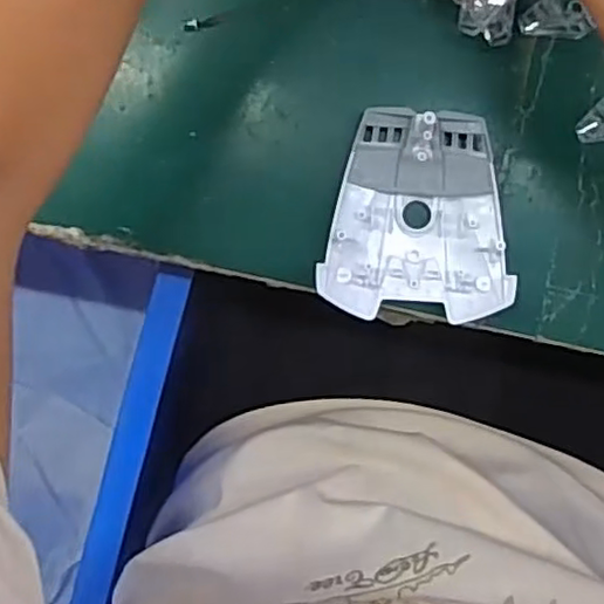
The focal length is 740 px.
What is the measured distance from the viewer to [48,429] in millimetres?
817

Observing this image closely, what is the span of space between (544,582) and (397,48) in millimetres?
284

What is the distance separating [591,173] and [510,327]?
0.324 ft

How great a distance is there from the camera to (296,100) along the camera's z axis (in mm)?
399

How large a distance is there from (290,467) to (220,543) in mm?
68

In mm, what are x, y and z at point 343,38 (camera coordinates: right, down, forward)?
(23, -144, 392)

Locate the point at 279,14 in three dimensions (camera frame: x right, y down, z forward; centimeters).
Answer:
(-1.2, -15.5, 39.1)

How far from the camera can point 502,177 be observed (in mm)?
399

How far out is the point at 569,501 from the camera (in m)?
0.479

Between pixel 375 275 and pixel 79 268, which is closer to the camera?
pixel 375 275

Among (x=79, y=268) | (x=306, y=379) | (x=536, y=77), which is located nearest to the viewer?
(x=536, y=77)

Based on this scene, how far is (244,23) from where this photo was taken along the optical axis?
1.288 ft

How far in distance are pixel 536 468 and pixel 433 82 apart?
10.48 inches

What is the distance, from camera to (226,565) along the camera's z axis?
430 mm

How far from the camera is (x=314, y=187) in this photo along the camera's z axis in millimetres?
405

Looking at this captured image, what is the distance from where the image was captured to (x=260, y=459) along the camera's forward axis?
496 millimetres

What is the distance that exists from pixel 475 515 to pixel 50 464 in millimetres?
511

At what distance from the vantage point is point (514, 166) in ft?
1.305

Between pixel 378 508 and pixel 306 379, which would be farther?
pixel 306 379

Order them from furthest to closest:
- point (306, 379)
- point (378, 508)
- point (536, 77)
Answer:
point (306, 379) > point (378, 508) > point (536, 77)

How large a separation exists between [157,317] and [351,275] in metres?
0.132

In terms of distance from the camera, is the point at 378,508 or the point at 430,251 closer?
the point at 430,251

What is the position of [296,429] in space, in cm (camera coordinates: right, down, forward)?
(0.0, 8.2, 50.5)
